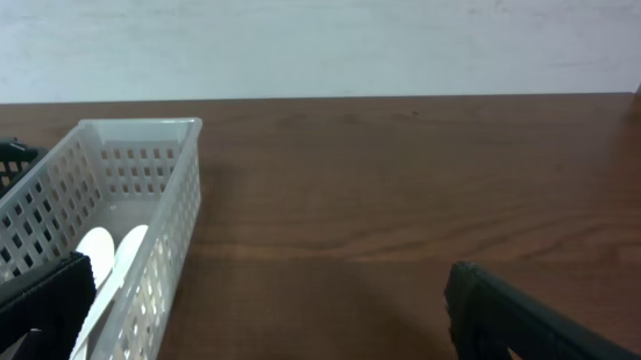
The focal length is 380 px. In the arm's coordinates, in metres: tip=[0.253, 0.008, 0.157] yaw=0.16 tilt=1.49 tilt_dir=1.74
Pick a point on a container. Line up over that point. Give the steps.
Container: pixel (115, 179)
Where the gripper would land: below the image
Gap right in the image: about -0.167 m
Gap up in the image: about 0.253 m
Image right, in the arm's axes = (cos(yaw), sin(yaw)) = (cos(0.16), sin(0.16)) = (0.987, 0.159)
Image up, in the arm's axes = (-sin(yaw), cos(yaw)) = (-0.159, 0.987)
Move = gap right * image right + gap up * image up = -0.167 * (0.987, 0.159) + 0.253 * (-0.159, 0.987) = (-0.205, 0.223) m
Target = tip + move = (0.253, 0.008) + (-0.205, 0.223) = (0.048, 0.231) m
Length of the move = sqrt((-0.205)^2 + 0.223^2) = 0.303 m
Lined up already (within 0.02 m)? 0.303 >= 0.02, so no
